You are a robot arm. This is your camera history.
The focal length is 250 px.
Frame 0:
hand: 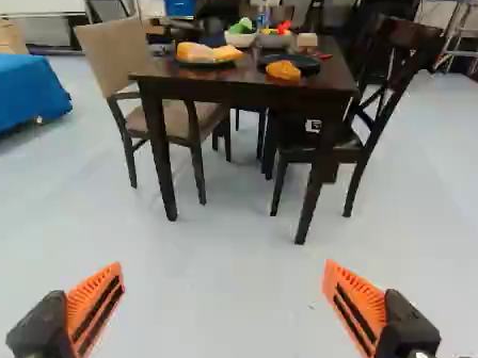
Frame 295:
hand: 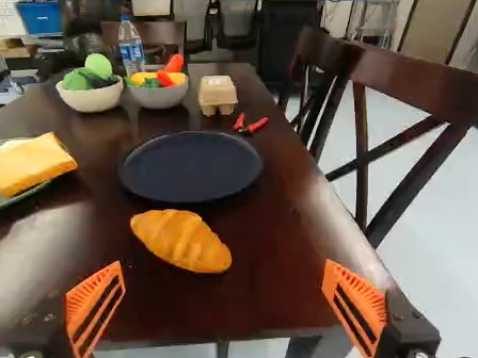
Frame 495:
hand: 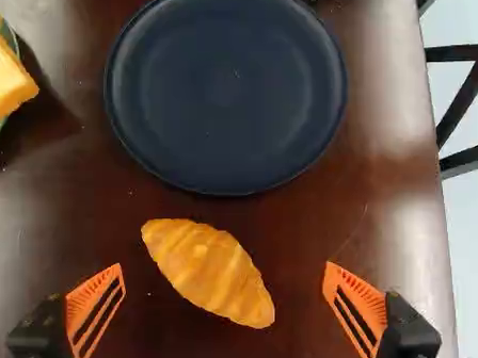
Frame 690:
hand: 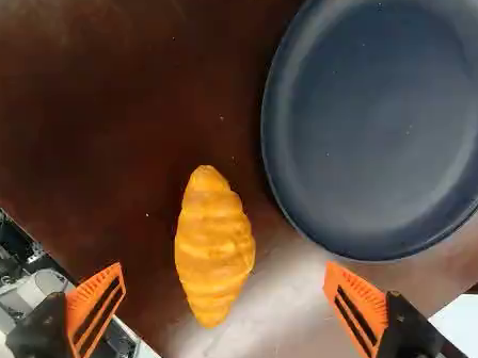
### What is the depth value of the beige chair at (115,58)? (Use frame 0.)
Approximately 120 centimeters

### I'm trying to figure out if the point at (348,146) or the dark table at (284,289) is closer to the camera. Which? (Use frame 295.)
The dark table at (284,289)

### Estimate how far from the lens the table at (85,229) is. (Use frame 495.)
Approximately 25 centimeters

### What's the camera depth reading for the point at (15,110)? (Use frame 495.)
Approximately 29 centimeters

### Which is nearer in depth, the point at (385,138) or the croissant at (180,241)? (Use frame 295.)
The croissant at (180,241)

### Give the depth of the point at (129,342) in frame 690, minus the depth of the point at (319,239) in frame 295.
36 centimeters

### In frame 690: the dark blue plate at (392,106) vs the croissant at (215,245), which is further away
The dark blue plate

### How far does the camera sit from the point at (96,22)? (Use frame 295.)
Approximately 246 centimeters

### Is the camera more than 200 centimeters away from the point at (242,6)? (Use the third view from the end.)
Yes

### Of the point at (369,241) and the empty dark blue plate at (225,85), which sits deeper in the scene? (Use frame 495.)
The empty dark blue plate at (225,85)

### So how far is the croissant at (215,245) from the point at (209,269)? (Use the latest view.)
Approximately 2 centimeters

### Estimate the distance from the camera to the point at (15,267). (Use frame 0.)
Approximately 98 centimeters

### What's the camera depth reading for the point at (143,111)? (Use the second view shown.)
Approximately 72 centimeters

